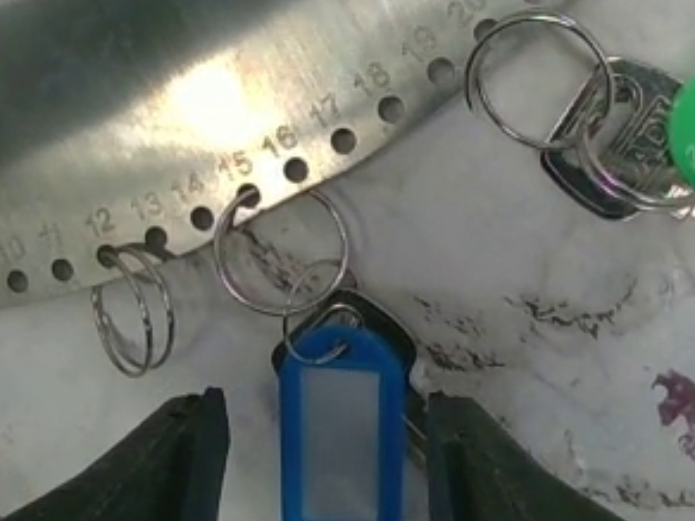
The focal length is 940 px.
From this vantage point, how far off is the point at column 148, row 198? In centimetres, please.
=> Around 16.9 cm.
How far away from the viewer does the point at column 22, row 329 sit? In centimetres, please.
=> 17.9 cm or so.
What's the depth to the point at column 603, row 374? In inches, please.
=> About 6.3 in.
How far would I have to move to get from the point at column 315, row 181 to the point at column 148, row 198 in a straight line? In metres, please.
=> The distance is about 0.031 m.
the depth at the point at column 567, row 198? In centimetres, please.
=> Looks like 15.6 cm.
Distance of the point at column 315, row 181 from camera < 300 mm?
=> Yes
